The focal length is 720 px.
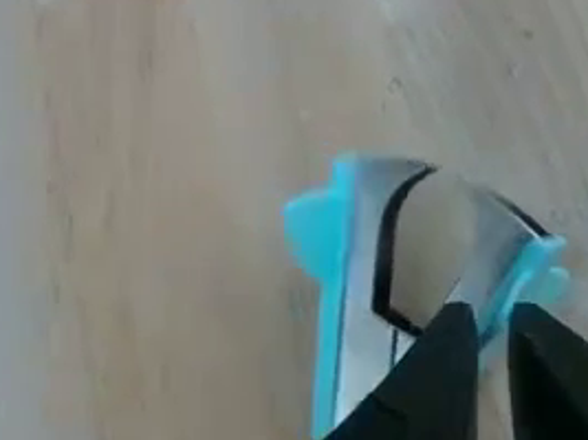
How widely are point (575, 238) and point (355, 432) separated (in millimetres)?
73

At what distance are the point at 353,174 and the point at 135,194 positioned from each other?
7.1 centimetres

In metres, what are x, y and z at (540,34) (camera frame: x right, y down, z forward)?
(0.048, -0.036, 0.134)

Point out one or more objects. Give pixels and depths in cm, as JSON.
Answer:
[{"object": "light blue staple remover", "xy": [377, 278], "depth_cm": 11.5}]

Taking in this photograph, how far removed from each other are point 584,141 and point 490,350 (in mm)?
42

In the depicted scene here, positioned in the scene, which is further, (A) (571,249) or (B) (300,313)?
(B) (300,313)

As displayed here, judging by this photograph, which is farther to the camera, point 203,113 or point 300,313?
point 203,113

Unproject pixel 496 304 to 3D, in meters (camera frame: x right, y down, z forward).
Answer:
(0.033, 0.014, 0.114)

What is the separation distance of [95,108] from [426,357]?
4.95 inches

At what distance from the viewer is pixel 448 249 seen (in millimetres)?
124

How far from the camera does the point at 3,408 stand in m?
0.183

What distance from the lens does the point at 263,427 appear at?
14.9cm

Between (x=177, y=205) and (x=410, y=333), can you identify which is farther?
(x=177, y=205)

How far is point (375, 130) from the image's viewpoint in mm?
148

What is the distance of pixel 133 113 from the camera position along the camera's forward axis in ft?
0.591

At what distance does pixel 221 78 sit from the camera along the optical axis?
0.556ft

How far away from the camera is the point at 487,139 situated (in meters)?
0.136

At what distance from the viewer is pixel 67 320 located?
17.8cm
